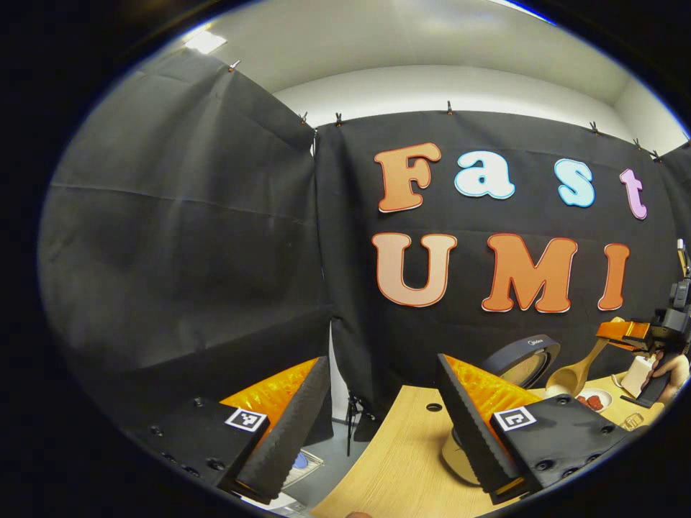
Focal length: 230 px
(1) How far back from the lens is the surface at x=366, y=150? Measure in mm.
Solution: The surface at x=366, y=150 sits about 892 mm away.
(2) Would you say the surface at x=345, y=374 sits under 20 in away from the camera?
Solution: no
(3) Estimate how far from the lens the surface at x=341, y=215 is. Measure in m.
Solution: The depth is 0.952 m.
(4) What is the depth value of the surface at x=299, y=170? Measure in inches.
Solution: Roughly 34.0 in from the viewpoint.
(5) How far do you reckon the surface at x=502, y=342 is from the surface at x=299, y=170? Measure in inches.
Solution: That's roughly 43.4 in.
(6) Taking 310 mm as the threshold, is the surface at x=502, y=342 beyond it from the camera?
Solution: yes
